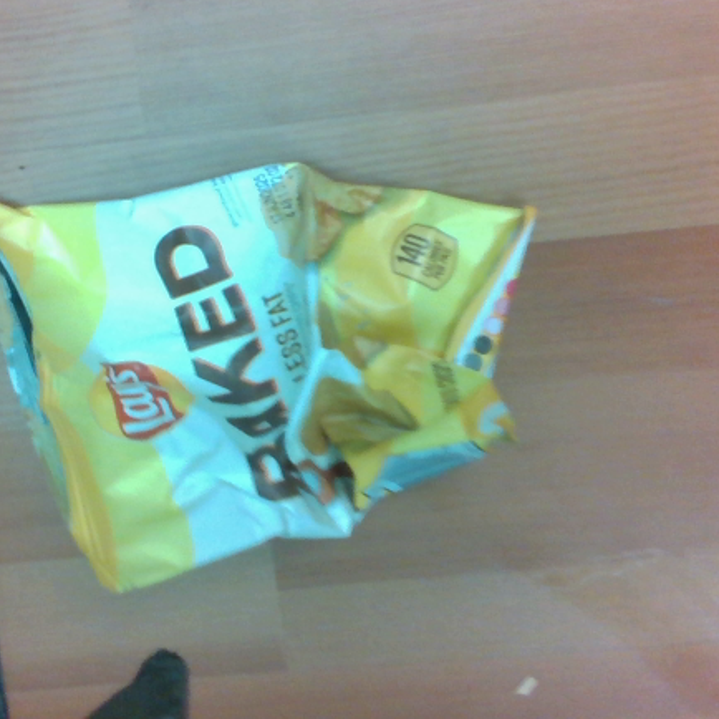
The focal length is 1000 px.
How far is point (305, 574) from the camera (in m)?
0.32
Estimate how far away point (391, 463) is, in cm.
26.5
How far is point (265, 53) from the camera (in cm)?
29.9
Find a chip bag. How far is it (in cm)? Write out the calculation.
Pixel: (249, 353)
Edges: (20, 398), (497, 342)
Apparent size = √((497 - 20)² + (398 - 342)²) = 480 px
Physical size ≈ 14.1 cm
Depth = focal length · physical size / apparent size = 1000 · 14.1 / 480 = 29.4 cm
